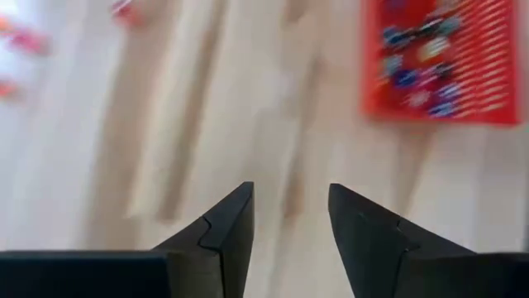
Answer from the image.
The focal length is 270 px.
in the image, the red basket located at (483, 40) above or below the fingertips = above
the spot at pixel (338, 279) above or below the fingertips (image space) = below
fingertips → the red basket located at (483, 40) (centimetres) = 24
